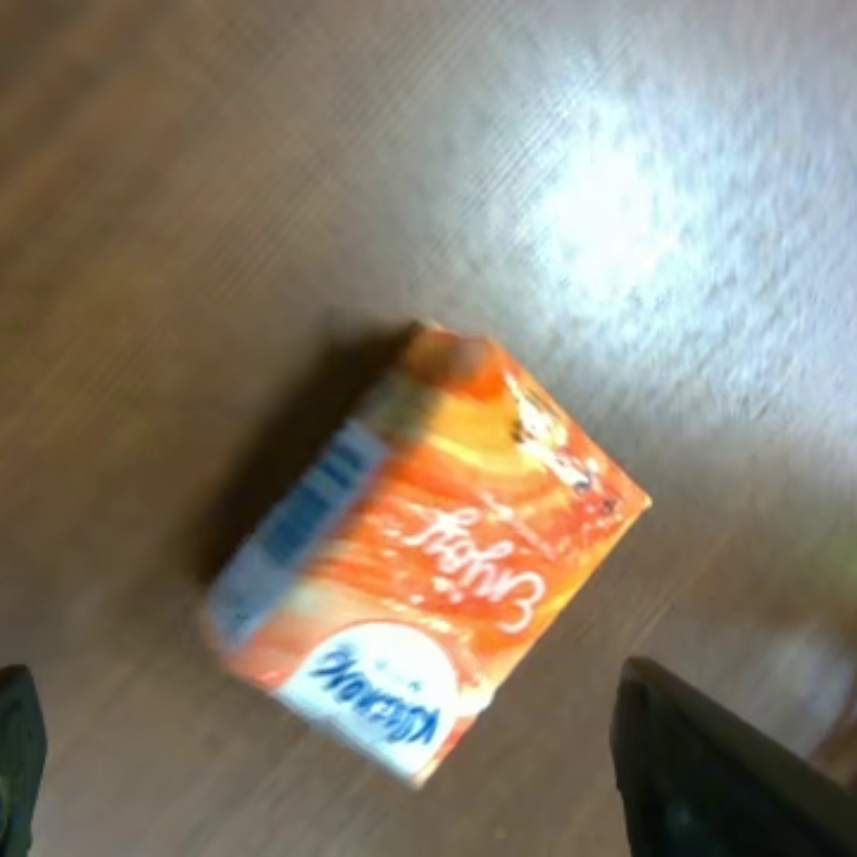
- Tell me how far the end effector's fingertips are from the orange pack.
1. 3.2 inches
2. 5.9 inches
3. 0.9 inches
4. 1.7 inches
- 4
